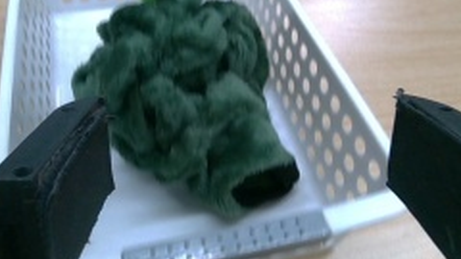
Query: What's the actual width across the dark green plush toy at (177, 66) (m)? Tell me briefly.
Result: 0.137m
